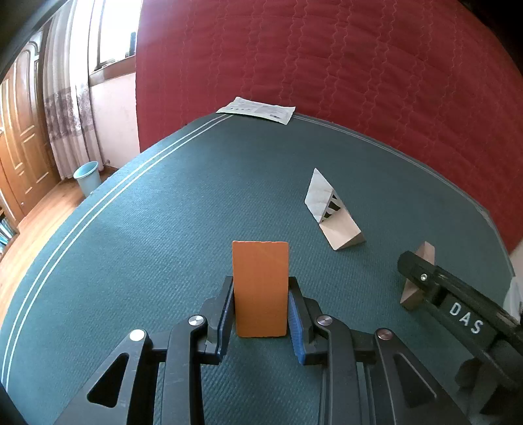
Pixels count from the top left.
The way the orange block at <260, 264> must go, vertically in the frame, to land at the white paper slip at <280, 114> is up.
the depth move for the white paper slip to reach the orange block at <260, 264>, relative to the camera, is closer
